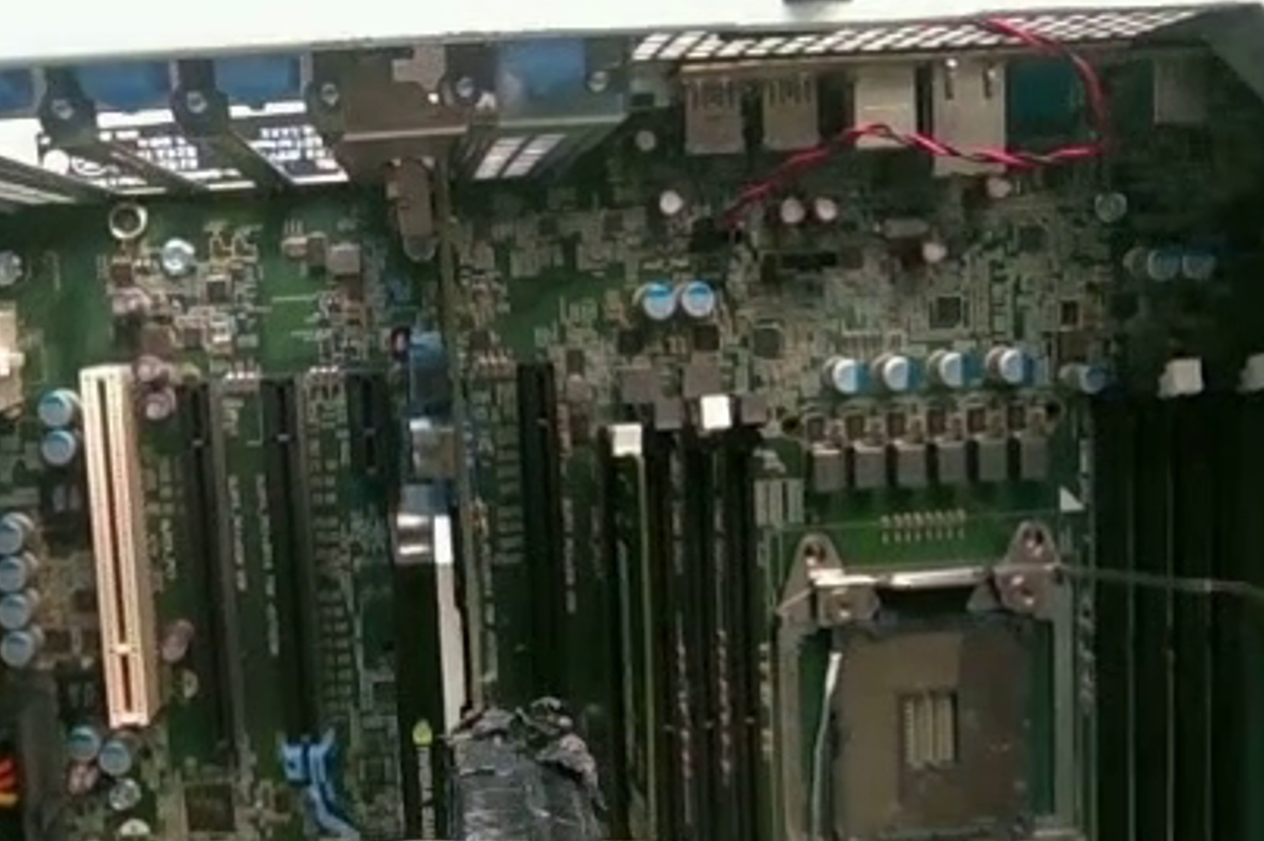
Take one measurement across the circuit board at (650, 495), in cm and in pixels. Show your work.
Real span ≈ 26.8 cm
Edge pixels: (8, 538), (1091, 466)
Span in pixels = sqrt((1091 - 8)^2 + (538 - 466)^2) = 1085 px
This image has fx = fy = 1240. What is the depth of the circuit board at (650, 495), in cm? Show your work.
Depth = focal length * real span / span in pixels = 1240 * 26.8 / 1085 = 30.6 cm
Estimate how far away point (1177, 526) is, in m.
0.308
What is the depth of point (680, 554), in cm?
30.4
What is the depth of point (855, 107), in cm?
27.1
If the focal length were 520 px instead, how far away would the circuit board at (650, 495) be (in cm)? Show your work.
Depth = focal length * real span / span in pixels = 520 * 26.8 / 1085 = 12.8 cm
